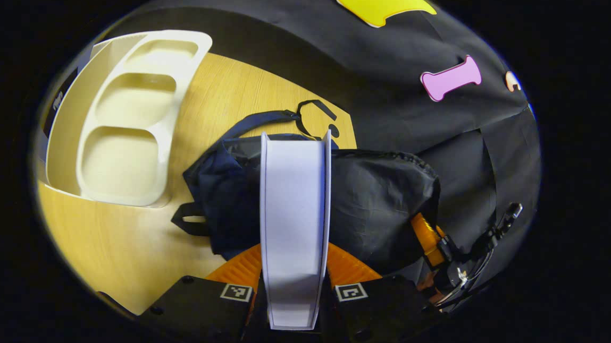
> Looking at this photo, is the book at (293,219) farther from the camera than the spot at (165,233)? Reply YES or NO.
NO
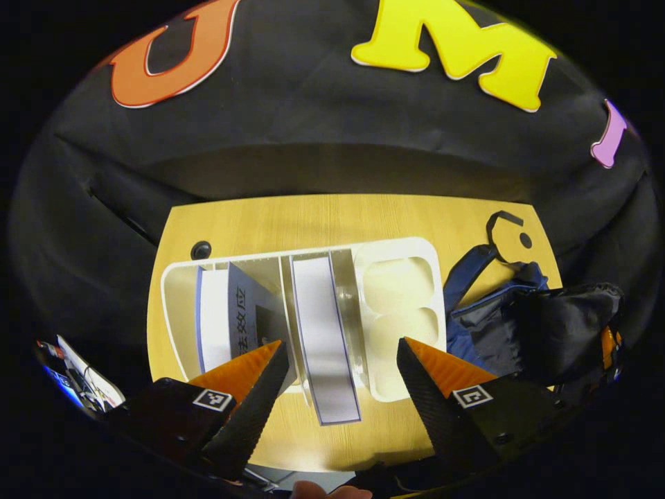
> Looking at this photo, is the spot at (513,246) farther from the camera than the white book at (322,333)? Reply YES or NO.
YES
